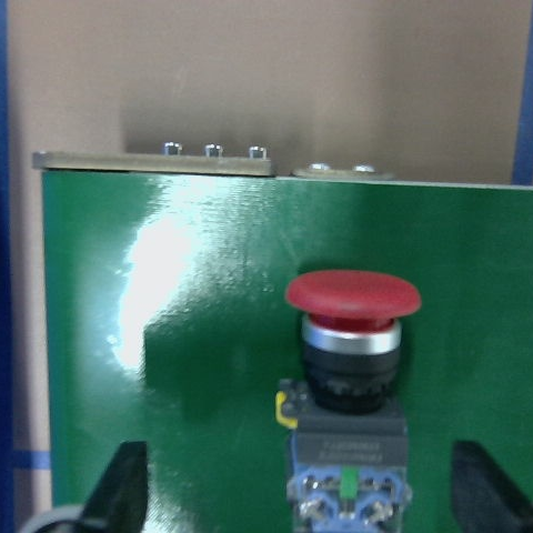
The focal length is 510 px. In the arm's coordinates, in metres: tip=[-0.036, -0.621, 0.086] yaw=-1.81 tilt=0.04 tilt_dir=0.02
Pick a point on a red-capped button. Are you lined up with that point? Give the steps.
Red-capped button: pixel (344, 300)
Going straight down, the gripper lands at: (304, 453)
Gap right in the picture ~ 0.014 m
Gap up in the picture ~ 0.048 m
Picture right, in the arm's axes = (cos(yaw), sin(yaw)) = (cos(-1.81), sin(-1.81)) = (-0.237, -0.972)
Picture up, in the arm's axes = (-sin(yaw), cos(yaw)) = (0.972, -0.237)
Move = gap right * picture right + gap up * picture up = 0.014 * (-0.237, -0.972) + 0.048 * (0.972, -0.237) = (0.043, -0.025) m
New position = tip + move = (-0.036, -0.621) + (0.043, -0.025) = (0.007, -0.646) m
Length of the move = sqrt(0.043**2 + (-0.025)**2) = 0.050 m
Lined up (within 0.02 m)? 0.050 >= 0.02, so no
